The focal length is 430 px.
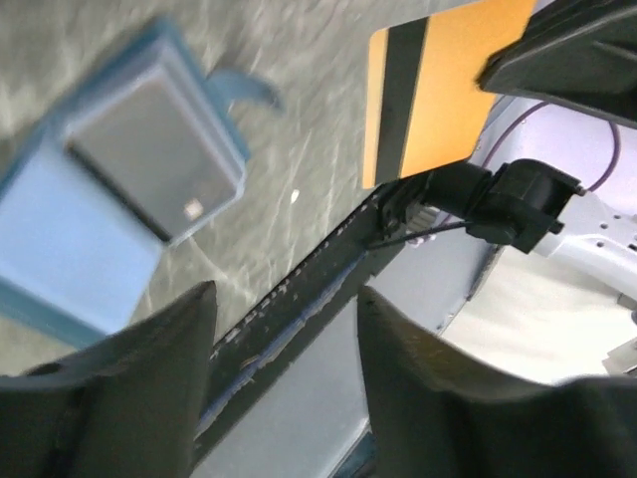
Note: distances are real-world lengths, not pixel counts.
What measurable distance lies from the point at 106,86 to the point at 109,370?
172 mm

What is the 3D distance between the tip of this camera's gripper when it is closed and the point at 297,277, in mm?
259

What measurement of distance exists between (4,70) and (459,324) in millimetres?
1118

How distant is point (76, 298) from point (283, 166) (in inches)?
6.82

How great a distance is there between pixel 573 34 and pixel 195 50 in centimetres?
17.9

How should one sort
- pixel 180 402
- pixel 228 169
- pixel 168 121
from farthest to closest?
pixel 228 169 → pixel 168 121 → pixel 180 402

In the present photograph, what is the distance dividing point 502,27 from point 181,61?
159 millimetres

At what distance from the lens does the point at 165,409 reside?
0.085 m

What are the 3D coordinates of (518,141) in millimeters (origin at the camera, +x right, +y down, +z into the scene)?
(339, -165, 739)

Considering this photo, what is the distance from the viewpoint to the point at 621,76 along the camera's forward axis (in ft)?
0.538

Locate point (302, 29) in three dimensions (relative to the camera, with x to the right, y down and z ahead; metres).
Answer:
(-0.011, -0.138, 0.282)

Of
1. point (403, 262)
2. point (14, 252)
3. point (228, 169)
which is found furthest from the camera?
point (403, 262)

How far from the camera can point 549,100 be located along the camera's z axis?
0.538ft

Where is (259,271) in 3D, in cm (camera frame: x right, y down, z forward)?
(-5.0, 2.7, 36.1)

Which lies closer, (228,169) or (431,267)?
(228,169)

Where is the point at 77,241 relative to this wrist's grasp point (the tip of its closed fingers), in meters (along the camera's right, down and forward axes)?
(-0.105, -0.017, 0.052)

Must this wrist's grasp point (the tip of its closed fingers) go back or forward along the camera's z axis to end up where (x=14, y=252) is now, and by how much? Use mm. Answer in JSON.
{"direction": "forward", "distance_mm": 26}

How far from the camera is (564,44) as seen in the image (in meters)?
0.144

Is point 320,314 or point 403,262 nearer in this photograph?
point 320,314

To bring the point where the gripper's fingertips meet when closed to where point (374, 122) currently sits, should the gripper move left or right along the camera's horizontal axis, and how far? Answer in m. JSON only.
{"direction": "right", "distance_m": 0.031}

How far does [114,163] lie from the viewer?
20.5 cm

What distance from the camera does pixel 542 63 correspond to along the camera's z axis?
14.9 cm

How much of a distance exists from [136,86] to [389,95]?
0.118 meters

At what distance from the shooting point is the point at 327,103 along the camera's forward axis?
0.334 meters

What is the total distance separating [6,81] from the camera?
0.173 m

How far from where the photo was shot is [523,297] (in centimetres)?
111.9

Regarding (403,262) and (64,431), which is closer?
(64,431)
